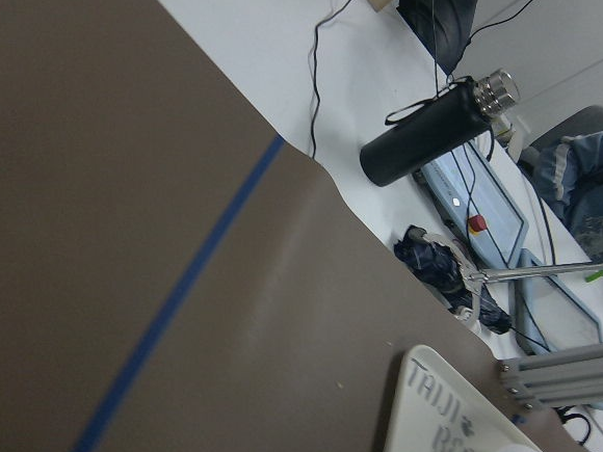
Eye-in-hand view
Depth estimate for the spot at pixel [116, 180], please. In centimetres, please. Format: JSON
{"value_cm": 33.8}
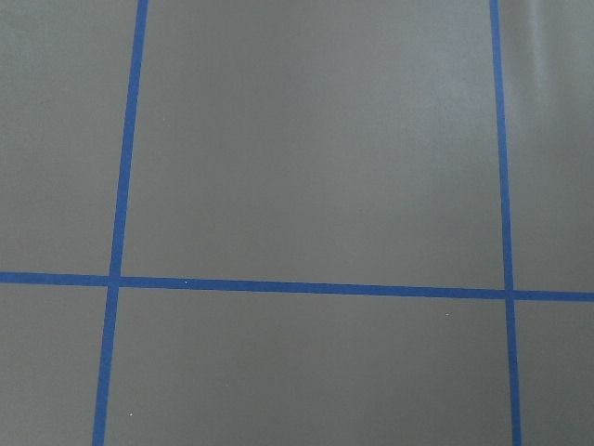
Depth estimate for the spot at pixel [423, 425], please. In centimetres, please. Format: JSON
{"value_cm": 42.3}
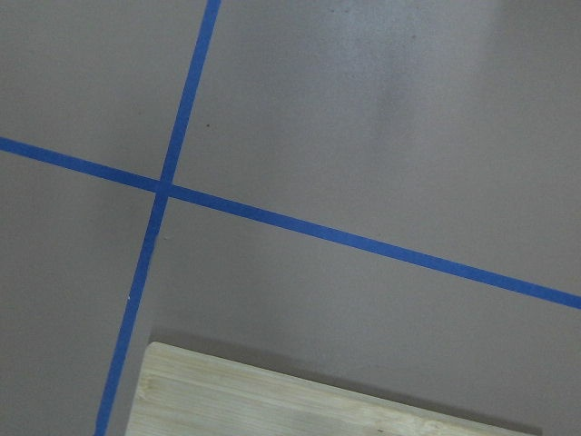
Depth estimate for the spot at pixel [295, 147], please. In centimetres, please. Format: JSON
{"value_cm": 33.1}
